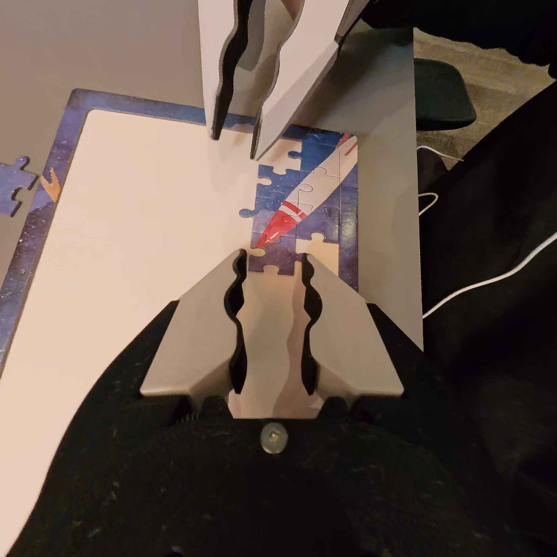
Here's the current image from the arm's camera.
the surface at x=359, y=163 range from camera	186 mm.
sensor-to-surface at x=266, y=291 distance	154 mm.
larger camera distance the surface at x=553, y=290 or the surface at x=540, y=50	The surface at x=540, y=50.
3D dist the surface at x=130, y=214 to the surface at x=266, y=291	103 mm.
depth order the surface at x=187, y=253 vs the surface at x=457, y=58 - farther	The surface at x=457, y=58.
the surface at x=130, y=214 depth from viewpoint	154 mm.
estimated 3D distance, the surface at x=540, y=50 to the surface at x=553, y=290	248 mm.
